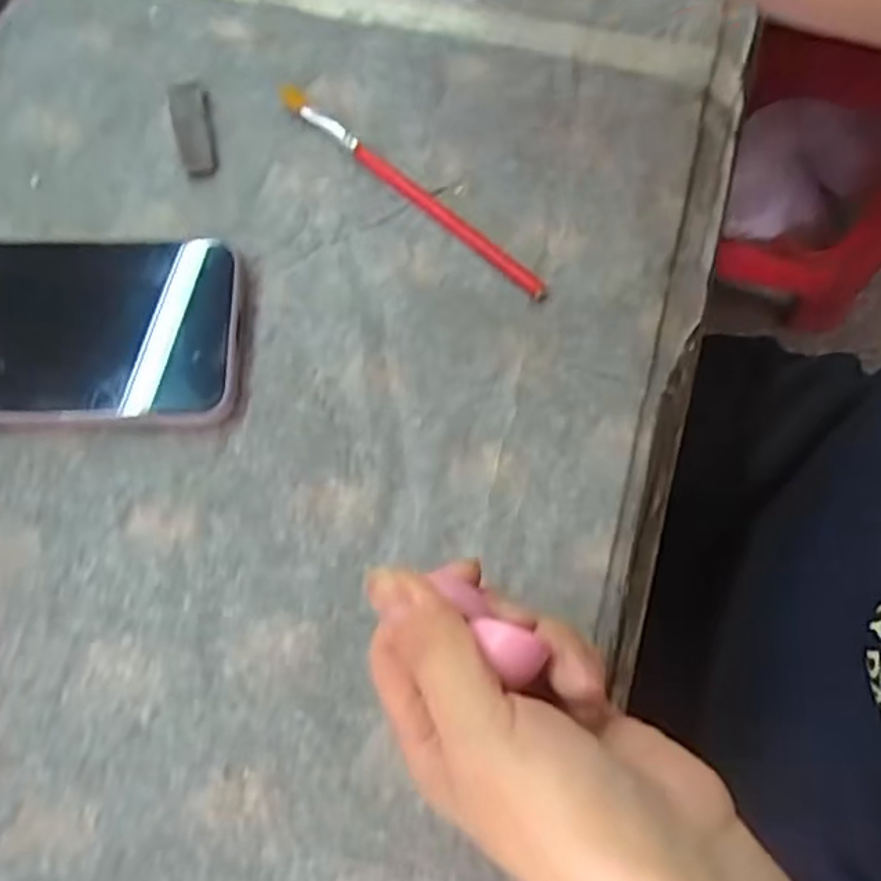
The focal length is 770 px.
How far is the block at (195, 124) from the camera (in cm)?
32.9
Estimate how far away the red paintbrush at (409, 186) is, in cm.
31.9
